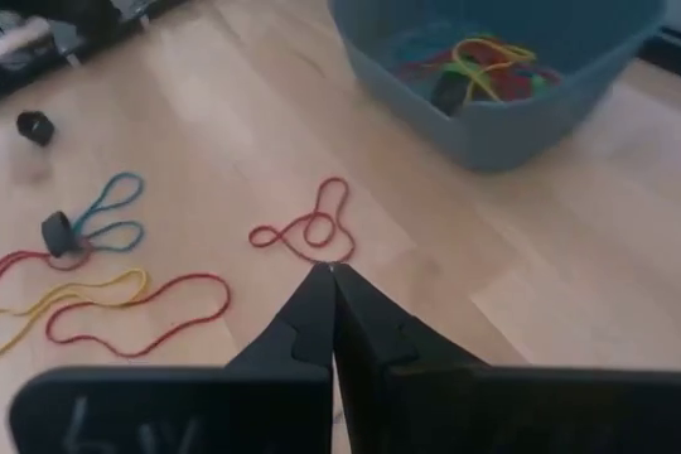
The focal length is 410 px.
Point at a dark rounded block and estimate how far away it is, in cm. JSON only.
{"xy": [35, 128], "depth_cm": 44.1}
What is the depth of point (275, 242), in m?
0.306
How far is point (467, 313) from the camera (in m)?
0.244
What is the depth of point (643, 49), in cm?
32.0
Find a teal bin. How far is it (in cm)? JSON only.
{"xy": [585, 35], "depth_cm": 29.8}
